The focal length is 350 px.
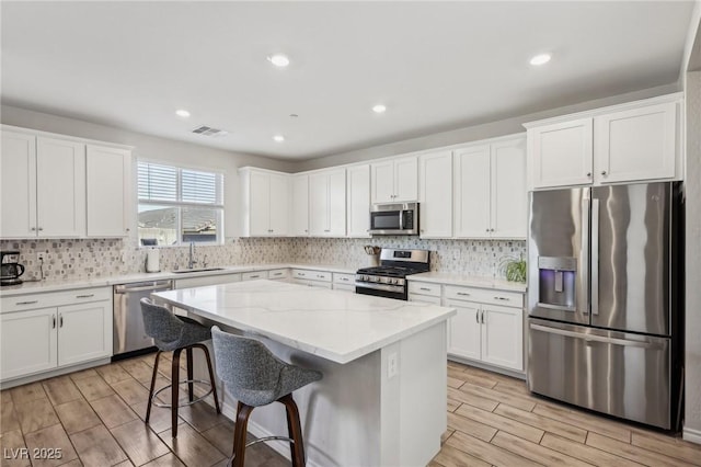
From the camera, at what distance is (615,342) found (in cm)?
263

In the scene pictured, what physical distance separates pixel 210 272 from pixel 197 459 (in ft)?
8.89

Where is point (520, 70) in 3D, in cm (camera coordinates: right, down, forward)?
(134, -128, 275)

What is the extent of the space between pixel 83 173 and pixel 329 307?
11.0 feet

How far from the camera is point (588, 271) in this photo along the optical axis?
2729 mm

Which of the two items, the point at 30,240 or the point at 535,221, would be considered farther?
the point at 30,240

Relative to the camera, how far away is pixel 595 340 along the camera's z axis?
2709mm

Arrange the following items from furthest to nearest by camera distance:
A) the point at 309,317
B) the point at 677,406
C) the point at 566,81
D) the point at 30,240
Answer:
the point at 30,240 → the point at 566,81 → the point at 677,406 → the point at 309,317

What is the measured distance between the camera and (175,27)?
2.16m

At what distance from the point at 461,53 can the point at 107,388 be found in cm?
413

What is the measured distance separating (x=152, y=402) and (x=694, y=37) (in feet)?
14.7

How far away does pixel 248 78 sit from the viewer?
9.39ft

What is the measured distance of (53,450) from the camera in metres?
2.32

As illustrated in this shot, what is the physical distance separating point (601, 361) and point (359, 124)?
3.28 meters

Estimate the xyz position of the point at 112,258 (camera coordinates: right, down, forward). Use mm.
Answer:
(-2920, 302, 4273)

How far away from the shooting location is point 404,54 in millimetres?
2494

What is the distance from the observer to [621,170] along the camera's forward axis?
2730mm

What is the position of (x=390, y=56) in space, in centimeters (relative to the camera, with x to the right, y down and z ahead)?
(29, -128, 253)

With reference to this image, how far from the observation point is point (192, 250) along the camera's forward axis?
5.00 meters

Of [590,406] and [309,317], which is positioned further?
[590,406]

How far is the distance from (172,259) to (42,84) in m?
2.46

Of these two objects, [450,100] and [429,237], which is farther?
[429,237]

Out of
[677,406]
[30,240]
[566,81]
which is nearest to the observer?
[677,406]
